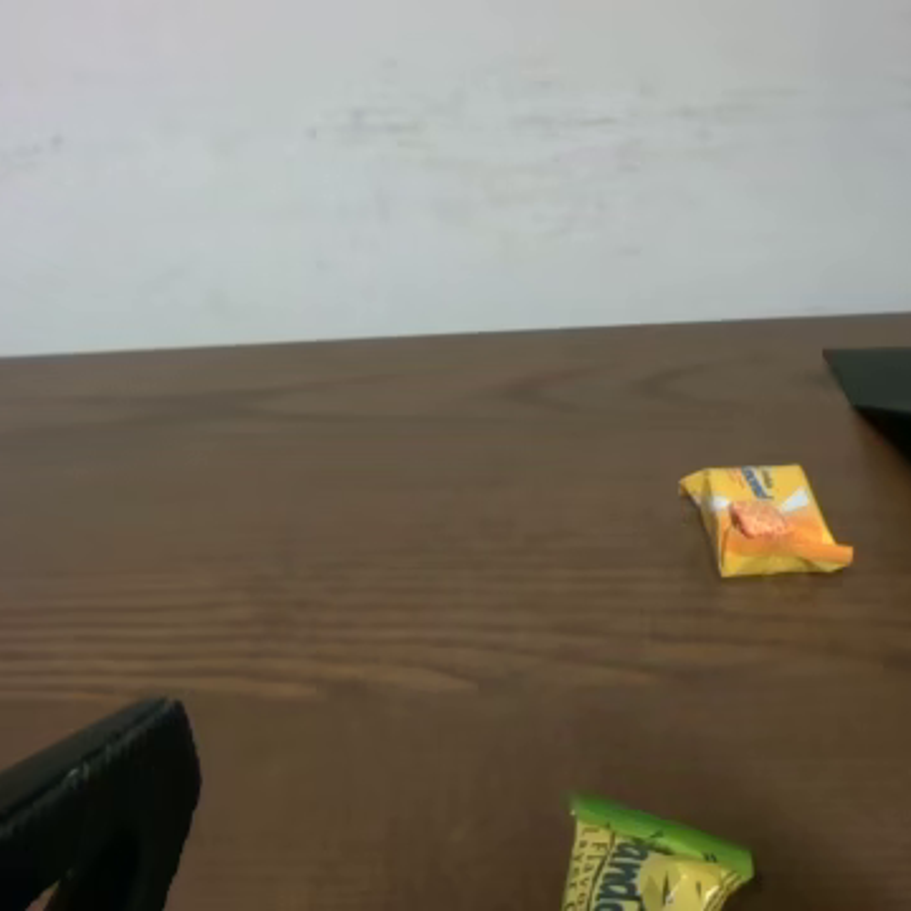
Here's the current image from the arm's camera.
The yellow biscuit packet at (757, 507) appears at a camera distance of 37.0 centimeters.
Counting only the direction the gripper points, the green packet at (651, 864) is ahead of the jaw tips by 7.8 centimeters.
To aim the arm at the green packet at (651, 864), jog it 2.4 centimeters right and 12.2 centimeters down.
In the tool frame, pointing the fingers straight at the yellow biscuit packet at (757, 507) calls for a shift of 8.7 centimeters right and 11.1 centimeters down.
